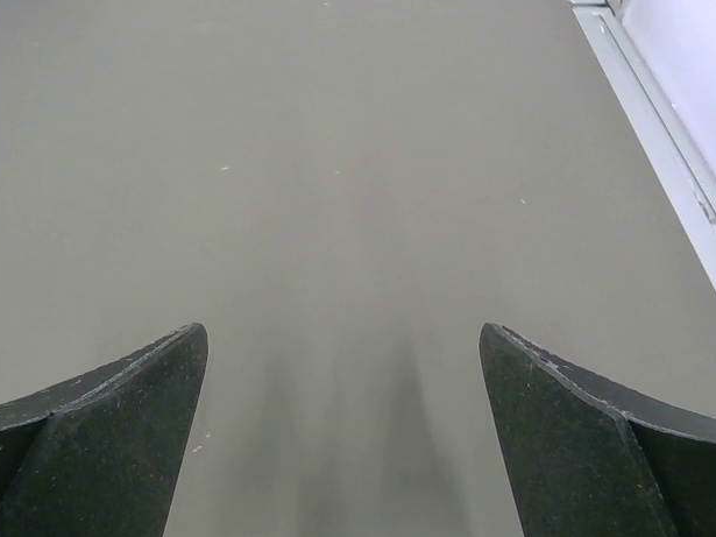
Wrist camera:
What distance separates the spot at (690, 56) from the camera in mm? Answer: 366
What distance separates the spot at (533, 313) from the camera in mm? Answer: 242
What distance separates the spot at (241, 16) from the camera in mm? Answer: 369
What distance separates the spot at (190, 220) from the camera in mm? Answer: 262
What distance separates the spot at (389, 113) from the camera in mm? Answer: 317
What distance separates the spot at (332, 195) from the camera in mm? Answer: 277
